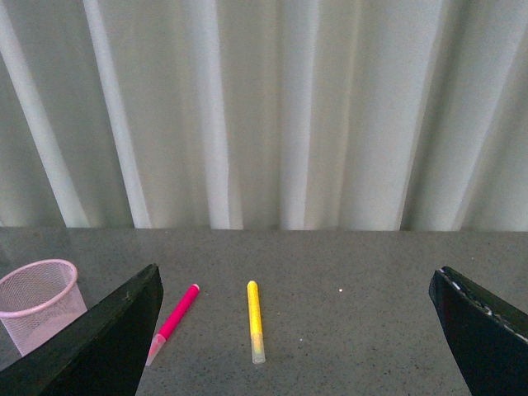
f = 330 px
find the forward offset of the pink pen at (166, 330) from the fingertips along the tool axis
Give it in millimeters. Leave out the unit. Answer: 208
The pink pen at (166, 330): lateral and vertical shift needed to align the TCP (millimeters)? Leave out the unit. Count right and up as positive. Answer: -136, -288
